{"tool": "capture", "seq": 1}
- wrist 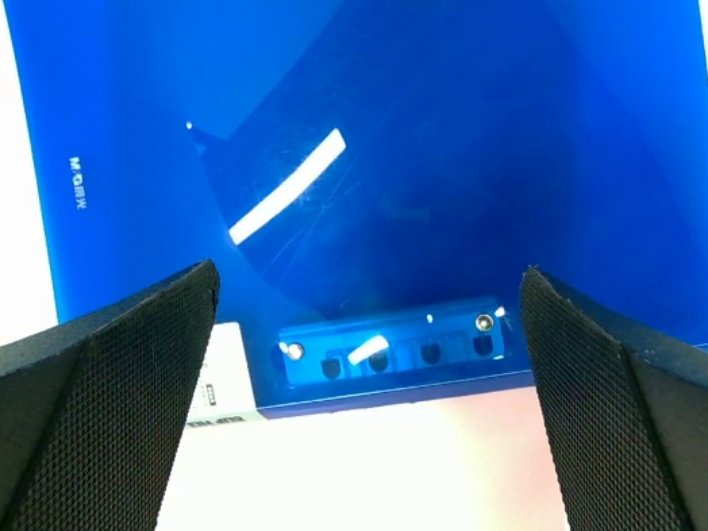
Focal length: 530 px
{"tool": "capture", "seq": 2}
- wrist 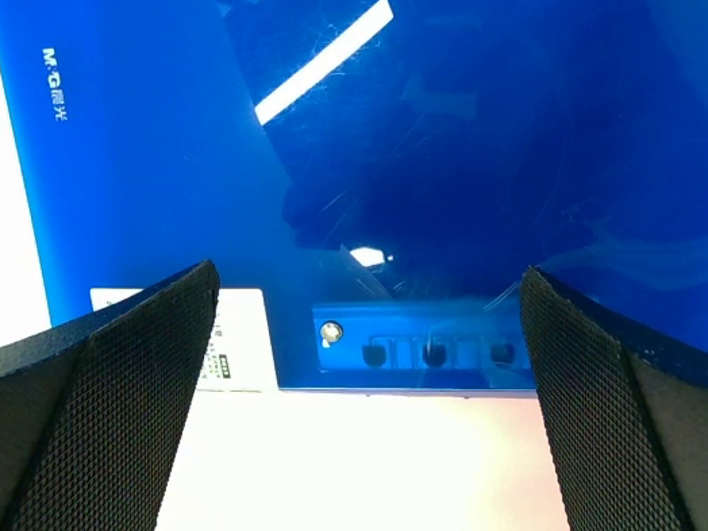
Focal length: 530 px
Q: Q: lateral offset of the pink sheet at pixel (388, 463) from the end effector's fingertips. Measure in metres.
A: 0.007 right
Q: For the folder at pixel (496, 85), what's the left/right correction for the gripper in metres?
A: 0.040 right
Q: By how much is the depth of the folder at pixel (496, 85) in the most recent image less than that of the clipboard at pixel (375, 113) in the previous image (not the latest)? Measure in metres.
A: 0.072
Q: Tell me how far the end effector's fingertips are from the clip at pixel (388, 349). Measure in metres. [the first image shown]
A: 0.102
